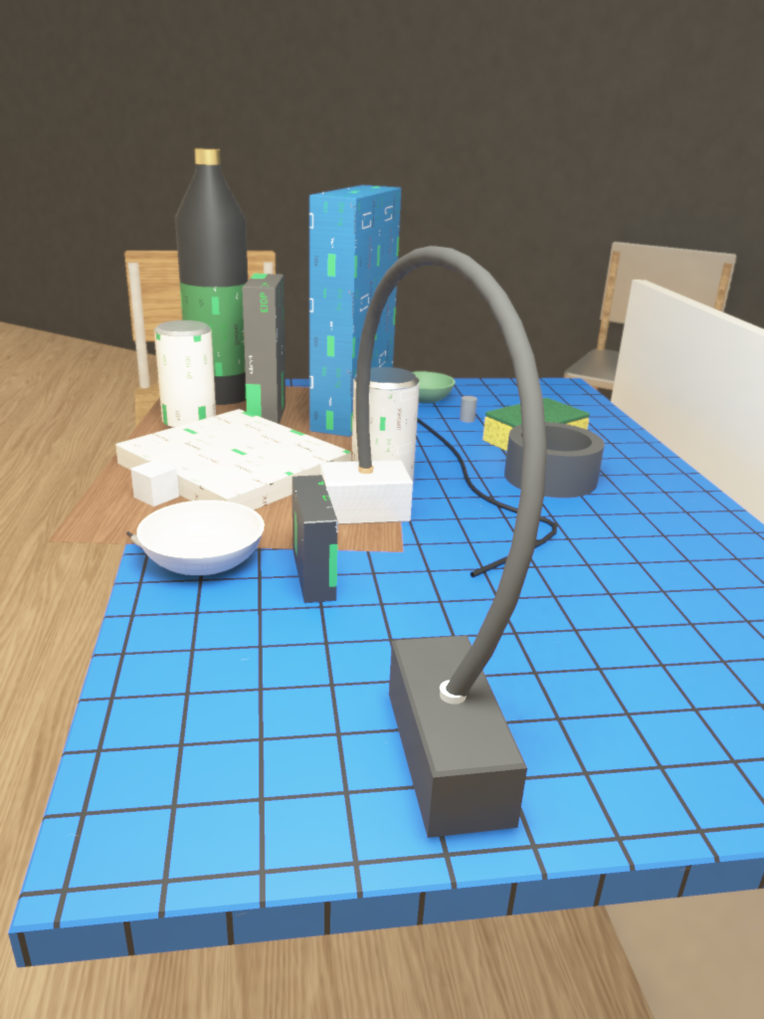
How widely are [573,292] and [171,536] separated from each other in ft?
8.975

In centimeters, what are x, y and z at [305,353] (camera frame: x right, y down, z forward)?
(-37.3, -76.2, 383.9)

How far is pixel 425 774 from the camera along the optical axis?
1.393 ft

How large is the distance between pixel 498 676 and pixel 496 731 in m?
0.123

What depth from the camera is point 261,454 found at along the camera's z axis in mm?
844

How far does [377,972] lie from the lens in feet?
4.052

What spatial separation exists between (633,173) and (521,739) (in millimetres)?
2838

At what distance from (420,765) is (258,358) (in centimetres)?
62.0

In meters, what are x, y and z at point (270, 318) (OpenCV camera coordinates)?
(-0.131, -0.223, 0.917)

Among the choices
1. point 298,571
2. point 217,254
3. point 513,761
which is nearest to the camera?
point 513,761

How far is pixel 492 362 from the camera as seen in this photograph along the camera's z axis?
338.3cm

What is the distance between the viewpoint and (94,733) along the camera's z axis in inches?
19.26

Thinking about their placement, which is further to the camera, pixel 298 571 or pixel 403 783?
pixel 298 571

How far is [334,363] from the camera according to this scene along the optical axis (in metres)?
0.931

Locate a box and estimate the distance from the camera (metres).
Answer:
(314, 538), 0.605 metres

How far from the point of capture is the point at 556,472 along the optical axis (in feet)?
2.688

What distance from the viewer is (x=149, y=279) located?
223.1 cm

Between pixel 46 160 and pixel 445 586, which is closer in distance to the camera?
pixel 445 586
